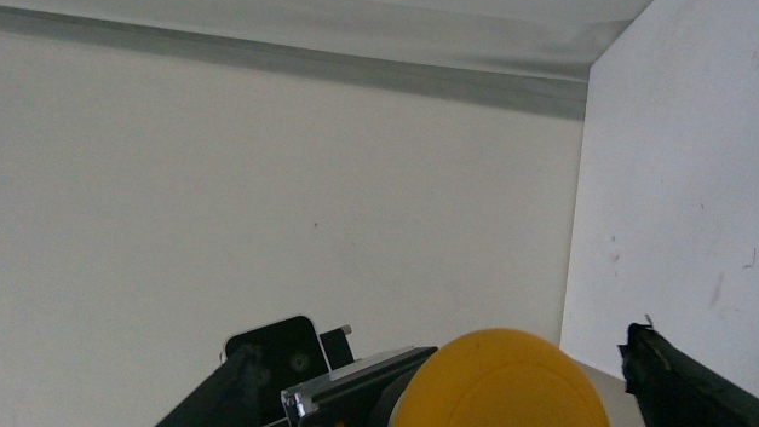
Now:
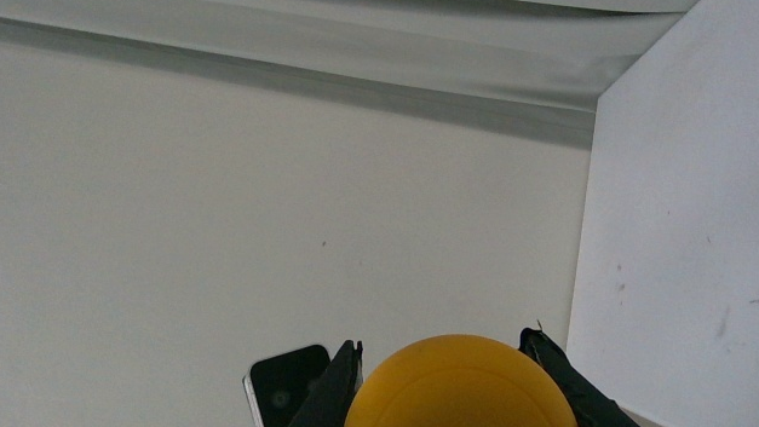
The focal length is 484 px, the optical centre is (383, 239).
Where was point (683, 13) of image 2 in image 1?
out of view
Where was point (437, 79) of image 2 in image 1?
[426, 52]
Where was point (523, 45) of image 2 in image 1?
[512, 13]
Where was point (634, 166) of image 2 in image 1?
[628, 135]
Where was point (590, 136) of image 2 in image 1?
[582, 106]
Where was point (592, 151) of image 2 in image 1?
[585, 122]
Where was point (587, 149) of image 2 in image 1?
[580, 120]
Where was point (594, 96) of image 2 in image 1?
[587, 64]
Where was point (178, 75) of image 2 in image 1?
[161, 56]
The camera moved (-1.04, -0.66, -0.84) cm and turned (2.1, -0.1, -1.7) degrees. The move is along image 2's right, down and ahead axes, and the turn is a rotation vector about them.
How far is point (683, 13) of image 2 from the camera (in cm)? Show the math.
Same point in image 1: out of view, so can't triangulate
Depth ≈ 57.5 cm
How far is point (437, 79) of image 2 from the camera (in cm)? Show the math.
Same point in image 1: (426, 52)
Lens distortion: small
Corrected for the turn = (426, 52) rotated by (-2.1, 0.1, 1.7) degrees = (431, 73)
Shift in x = 431 - 437 = -6 px, too small to triangulate
Depth ≈ 80.9 cm
